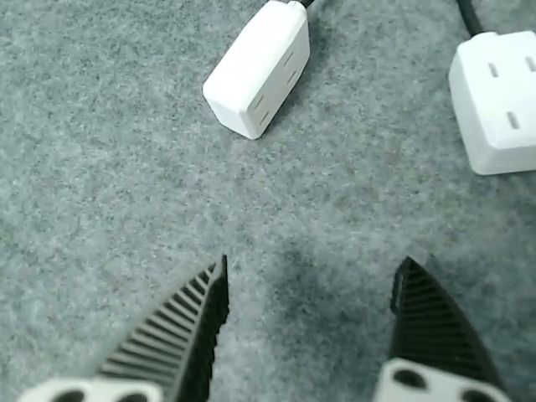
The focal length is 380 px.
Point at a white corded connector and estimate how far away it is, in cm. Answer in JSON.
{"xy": [246, 88], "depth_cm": 14.2}
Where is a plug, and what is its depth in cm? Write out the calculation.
Location: (492, 75)
Opposite edges: (492, 33), (492, 173)
Size in pixels = 173 − 33 = 140 px
Physical size ≈ 5.2 cm
Depth = focal length × physical size ÷ size in pixels = 380 × 5.2 ÷ 140 = 14.1 cm
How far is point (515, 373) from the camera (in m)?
0.127
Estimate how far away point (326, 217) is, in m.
0.154
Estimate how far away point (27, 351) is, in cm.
16.6
